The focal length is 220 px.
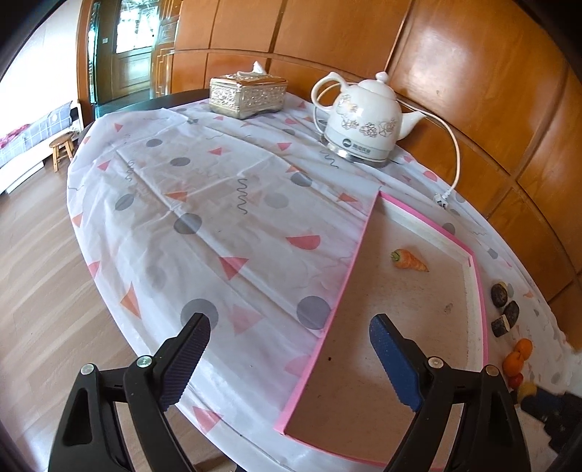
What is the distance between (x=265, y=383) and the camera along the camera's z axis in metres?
0.141

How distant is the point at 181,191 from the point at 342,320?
23.0 cm

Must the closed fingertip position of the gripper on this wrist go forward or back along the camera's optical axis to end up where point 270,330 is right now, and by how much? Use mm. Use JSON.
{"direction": "forward", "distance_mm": 36}

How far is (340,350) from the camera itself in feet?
0.540

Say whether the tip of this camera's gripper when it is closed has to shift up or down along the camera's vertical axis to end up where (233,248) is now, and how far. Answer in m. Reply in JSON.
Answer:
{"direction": "up", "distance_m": 0.039}

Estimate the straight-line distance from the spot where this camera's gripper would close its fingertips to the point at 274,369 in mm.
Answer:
55

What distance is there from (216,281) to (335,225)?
15.3 centimetres

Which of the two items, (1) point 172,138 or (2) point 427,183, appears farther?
(2) point 427,183

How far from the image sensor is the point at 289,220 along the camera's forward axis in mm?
252

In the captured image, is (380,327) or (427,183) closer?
(380,327)

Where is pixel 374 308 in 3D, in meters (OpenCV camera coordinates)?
(0.080, 0.052, 0.196)

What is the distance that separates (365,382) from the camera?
15.0cm

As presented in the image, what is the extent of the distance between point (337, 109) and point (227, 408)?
1.557 feet

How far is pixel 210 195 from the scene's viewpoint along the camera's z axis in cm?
25.0

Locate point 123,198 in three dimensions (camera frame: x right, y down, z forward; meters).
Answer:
(-0.206, -0.068, 0.216)

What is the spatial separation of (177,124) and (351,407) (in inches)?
21.19

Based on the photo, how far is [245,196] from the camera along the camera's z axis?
0.856 feet

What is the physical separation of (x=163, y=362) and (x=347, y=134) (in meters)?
0.433

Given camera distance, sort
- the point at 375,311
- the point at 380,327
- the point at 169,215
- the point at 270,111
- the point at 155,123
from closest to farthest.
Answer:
1. the point at 380,327
2. the point at 375,311
3. the point at 169,215
4. the point at 155,123
5. the point at 270,111

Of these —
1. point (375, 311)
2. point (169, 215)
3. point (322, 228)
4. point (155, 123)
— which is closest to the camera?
point (375, 311)

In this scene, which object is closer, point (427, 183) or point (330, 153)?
point (330, 153)

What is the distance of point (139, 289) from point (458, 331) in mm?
342

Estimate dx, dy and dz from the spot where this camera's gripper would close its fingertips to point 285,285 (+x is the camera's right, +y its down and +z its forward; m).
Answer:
(-0.003, -0.006, 0.064)

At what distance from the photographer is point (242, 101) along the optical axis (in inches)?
16.06

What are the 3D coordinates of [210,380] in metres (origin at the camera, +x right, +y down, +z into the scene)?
(-0.058, 0.094, 0.138)

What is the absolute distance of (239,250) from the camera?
0.207 metres

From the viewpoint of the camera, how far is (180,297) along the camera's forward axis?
16.6 cm
